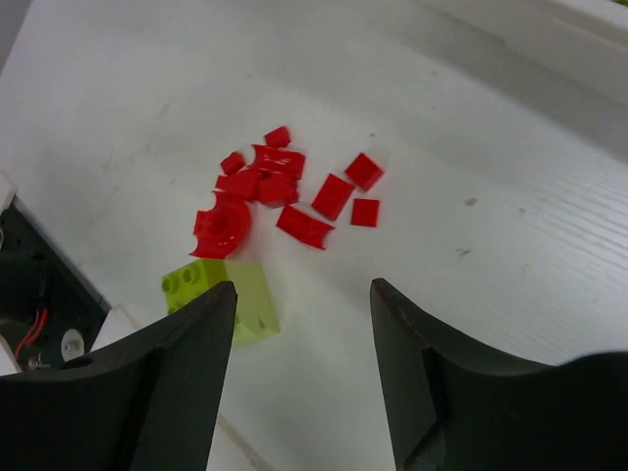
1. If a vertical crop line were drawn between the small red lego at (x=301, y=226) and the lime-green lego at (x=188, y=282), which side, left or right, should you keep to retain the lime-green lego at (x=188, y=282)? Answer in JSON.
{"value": "left"}
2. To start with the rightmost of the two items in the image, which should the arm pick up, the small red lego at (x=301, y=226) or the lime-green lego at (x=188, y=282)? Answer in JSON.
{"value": "the small red lego"}
